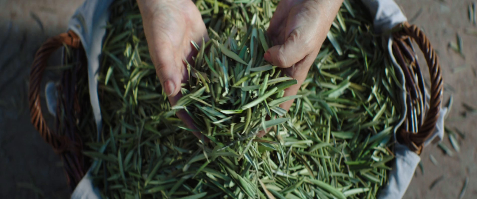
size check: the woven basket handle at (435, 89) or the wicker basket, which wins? wicker basket
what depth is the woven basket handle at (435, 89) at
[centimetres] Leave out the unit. 67.2
